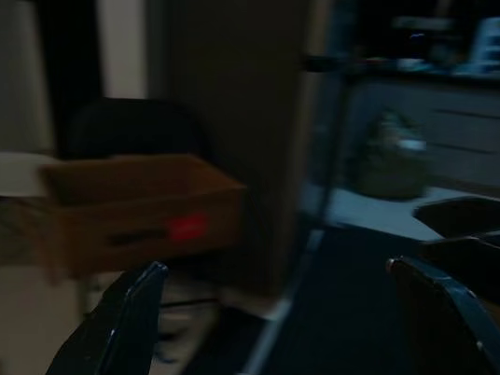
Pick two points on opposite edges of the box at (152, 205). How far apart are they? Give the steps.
Real size: about 43.0 cm
Opposite edges: (55, 222), (243, 190)
Size in pixels = sqrt((243 - 55)^2 + (222 - 190)^2) = 191 px
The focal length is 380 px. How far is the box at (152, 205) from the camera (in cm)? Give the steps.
Distance = focal length * real size / size in pixels = 380 * 43.0 / 191 = 85.5 cm
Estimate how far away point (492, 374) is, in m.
0.069
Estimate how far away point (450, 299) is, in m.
0.080
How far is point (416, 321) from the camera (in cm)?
9.3
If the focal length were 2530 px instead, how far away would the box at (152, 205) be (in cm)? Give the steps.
Distance = focal length * real size / size in pixels = 2530 * 43.0 / 191 = 569.6 cm
